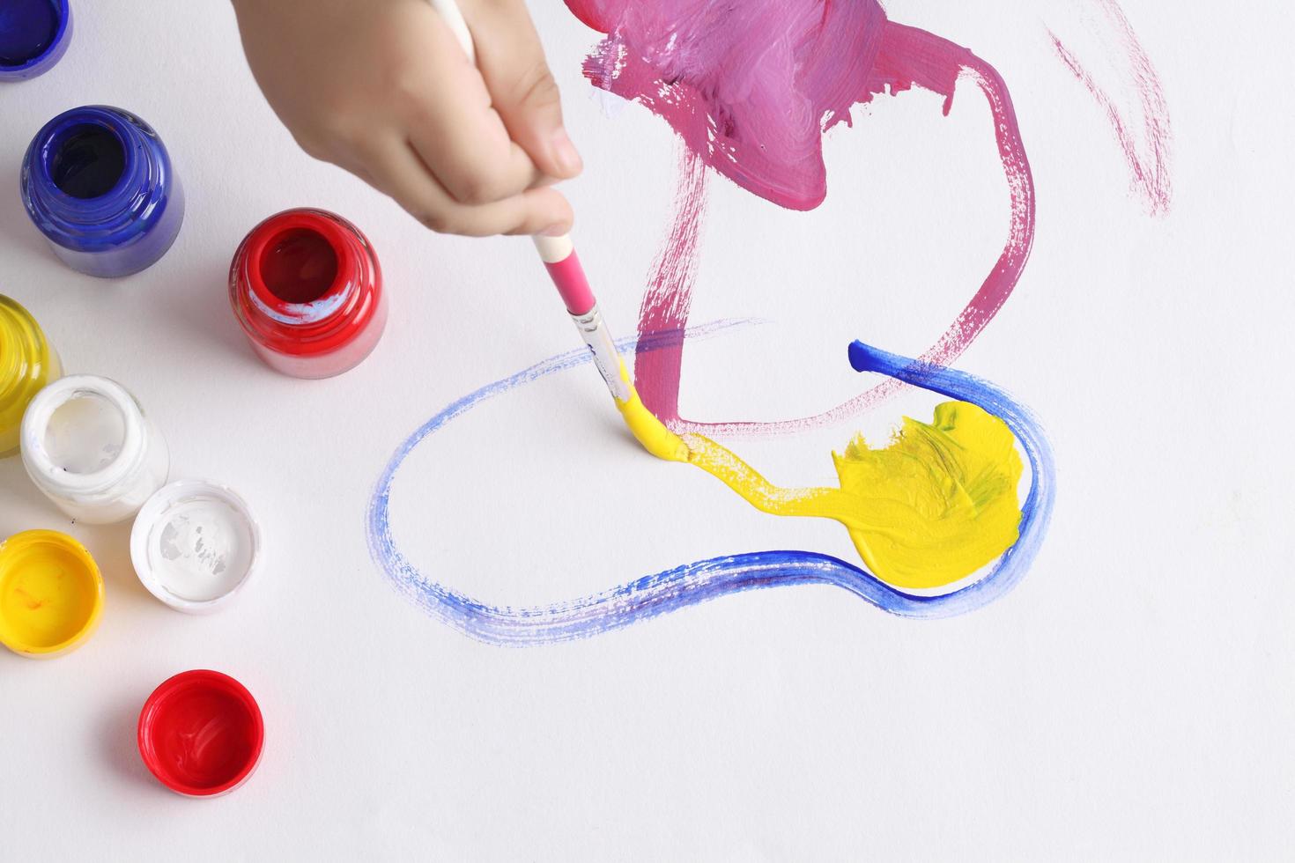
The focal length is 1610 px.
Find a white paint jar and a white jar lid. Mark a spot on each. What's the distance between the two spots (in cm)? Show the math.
White paint jar: at (92, 449), depth ≈ 38.1 cm
White jar lid: at (195, 545), depth ≈ 39.5 cm
Offset across the image ≈ 3.1 cm
Depth offset = 39.5 - 38.1 = 1.4 cm
Total distance = √(offset across the image² + depth offset²) = √(3.1² + 1.4²) = 3.4 cm
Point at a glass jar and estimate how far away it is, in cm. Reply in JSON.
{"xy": [102, 190], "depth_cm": 38.9}
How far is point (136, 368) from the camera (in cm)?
40.1
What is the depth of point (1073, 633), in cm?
40.5
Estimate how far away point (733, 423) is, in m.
0.406
